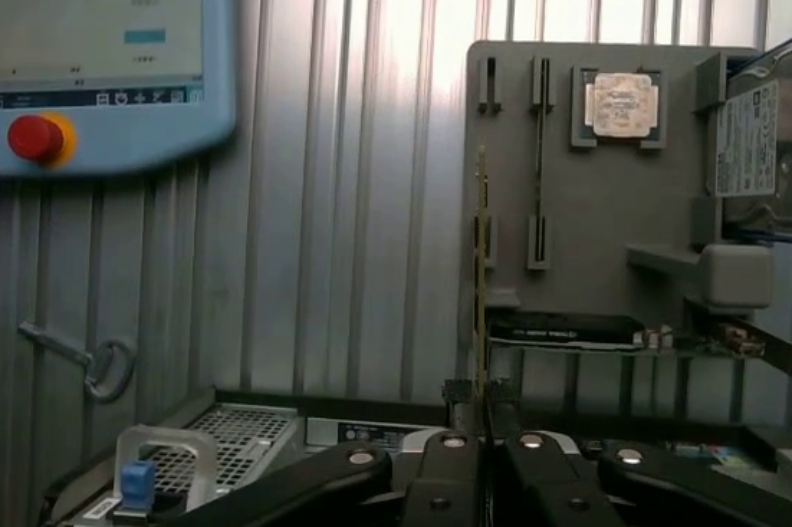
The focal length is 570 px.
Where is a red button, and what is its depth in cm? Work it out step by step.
Pixel: (36, 138)
Opposite edges: (26, 158), (45, 119)
Apparent size = sqrt((45 - 26)^2 + (158 - 119)^2) = 43 px
Physical size ≈ 2.7 cm
Distance from the camera = focal length * physical size / apparent size = 570 * 2.7 / 43 = 35.8 cm
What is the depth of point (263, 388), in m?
0.412
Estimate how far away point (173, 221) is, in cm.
41.4
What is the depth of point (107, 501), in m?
0.272
